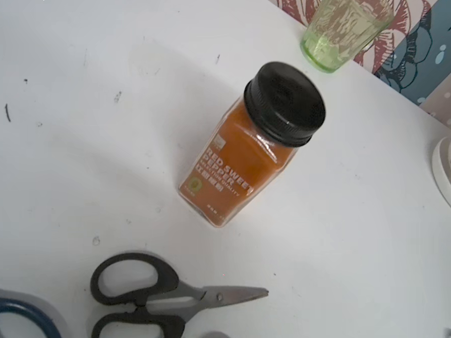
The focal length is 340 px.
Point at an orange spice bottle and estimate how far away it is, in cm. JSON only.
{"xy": [271, 122], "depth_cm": 16.9}
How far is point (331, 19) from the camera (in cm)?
35.9
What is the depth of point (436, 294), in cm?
31.8
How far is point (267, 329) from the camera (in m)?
0.230
